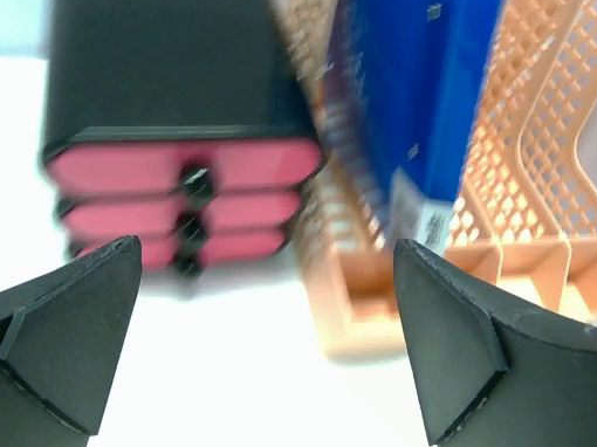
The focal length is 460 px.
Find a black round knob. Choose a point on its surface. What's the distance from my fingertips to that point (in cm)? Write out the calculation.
Where the fingertips would meet: at (264, 248), depth ≈ 14.9 cm
Black round knob: at (194, 179), depth ≈ 30.3 cm
Ahead = object depth - fingertip depth = 30.3 - 14.9 = 15.4 cm
Right of the fingertips ≈ -5.2 cm
Down from the fingertips ≈ -2.8 cm
Total distance = sqrt(ahead^2 + right^2 + down^2) = sqrt(15.4^2 + (-5.2)^2 + (-2.8)^2) = 16.5 cm
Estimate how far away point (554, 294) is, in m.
0.456
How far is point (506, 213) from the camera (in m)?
0.516
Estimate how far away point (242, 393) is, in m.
0.378
